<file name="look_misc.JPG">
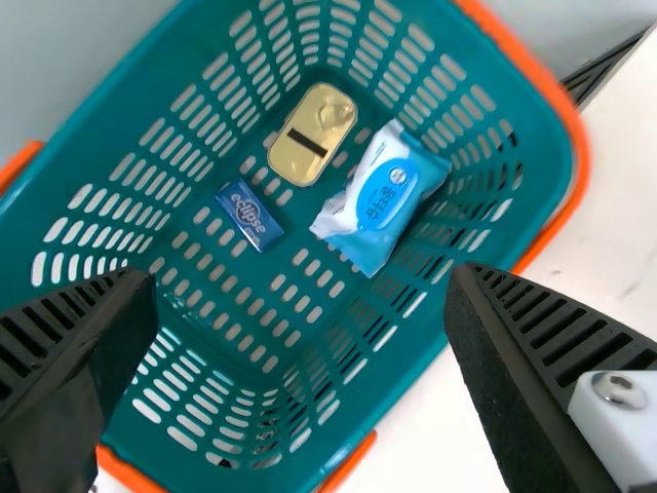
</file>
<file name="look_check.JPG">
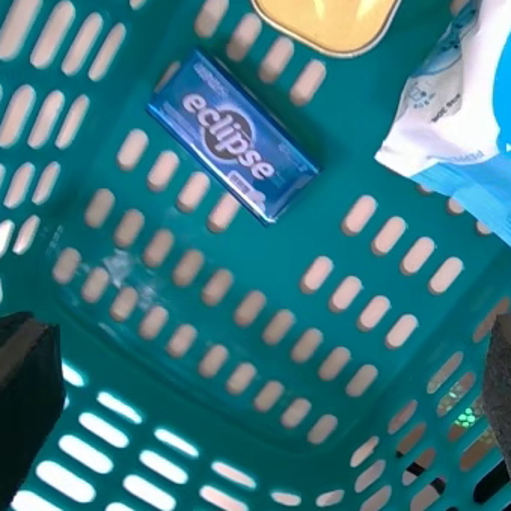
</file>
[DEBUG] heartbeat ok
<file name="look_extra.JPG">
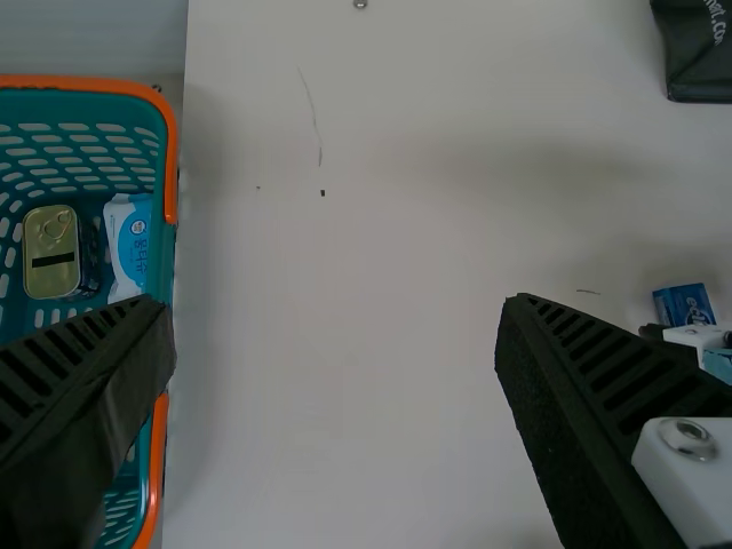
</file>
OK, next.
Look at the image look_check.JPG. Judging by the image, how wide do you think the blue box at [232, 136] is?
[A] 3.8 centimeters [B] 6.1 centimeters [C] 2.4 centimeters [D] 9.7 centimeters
A
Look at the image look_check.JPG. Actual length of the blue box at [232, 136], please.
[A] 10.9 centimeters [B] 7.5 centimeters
B
